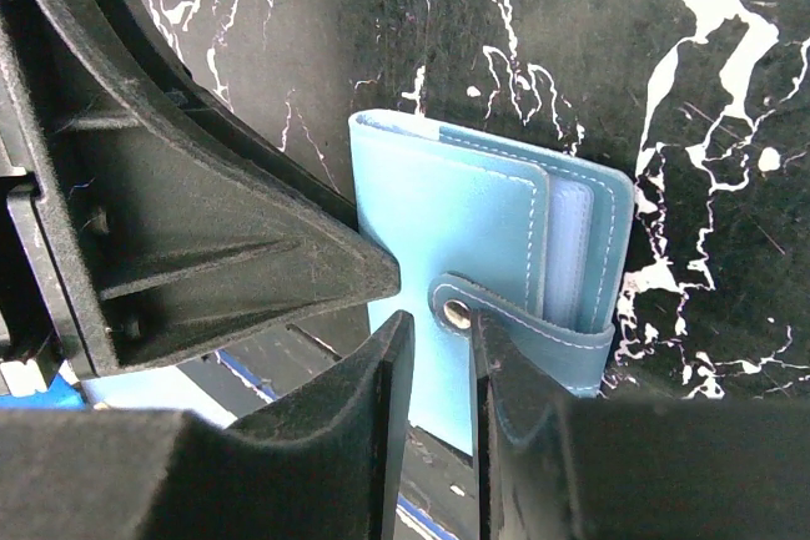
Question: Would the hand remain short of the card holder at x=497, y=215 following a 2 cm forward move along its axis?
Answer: No.

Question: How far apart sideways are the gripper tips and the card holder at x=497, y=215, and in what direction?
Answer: 1.5 cm right.

